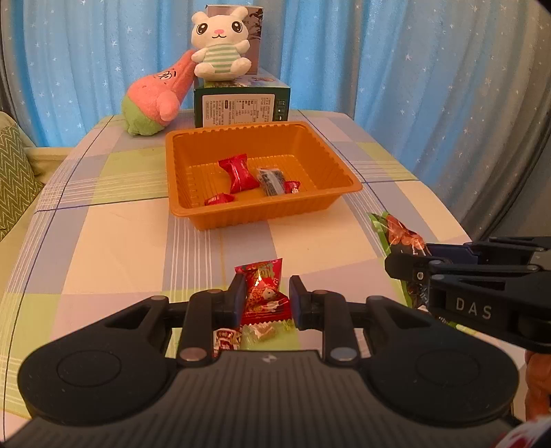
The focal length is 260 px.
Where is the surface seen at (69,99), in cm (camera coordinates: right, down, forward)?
(-90.3, -53.6, 80.2)

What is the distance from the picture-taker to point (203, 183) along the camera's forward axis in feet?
1.393

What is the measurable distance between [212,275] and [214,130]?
26.2cm

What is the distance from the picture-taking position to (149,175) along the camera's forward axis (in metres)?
0.430

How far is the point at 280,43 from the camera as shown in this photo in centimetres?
63.8

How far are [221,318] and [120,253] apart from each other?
28.2 centimetres

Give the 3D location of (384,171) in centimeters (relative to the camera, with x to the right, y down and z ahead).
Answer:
(25.9, -10.4, 53.1)

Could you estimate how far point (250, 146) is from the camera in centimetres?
47.5

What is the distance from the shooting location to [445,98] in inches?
29.52

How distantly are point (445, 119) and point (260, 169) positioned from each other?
88.0 cm

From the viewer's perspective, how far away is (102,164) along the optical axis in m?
0.446

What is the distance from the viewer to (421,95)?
72.6cm

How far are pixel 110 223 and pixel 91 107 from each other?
87.2 cm

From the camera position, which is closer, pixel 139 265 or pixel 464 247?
pixel 464 247

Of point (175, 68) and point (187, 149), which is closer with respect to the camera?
point (187, 149)

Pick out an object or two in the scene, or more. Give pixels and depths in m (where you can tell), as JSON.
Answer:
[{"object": "red snack packet", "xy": [263, 293]}, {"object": "green box", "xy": [241, 103], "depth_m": 0.497}, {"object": "grey-and-white packet", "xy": [272, 181], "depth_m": 0.411}, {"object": "white bunny plush", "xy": [220, 45], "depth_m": 0.435}, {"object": "red bow-shaped candy", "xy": [239, 174], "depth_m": 0.407}, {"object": "blue star curtain", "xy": [379, 69], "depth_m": 0.732}]

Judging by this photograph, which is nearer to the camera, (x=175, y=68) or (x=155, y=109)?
(x=155, y=109)

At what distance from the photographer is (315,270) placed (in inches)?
12.84
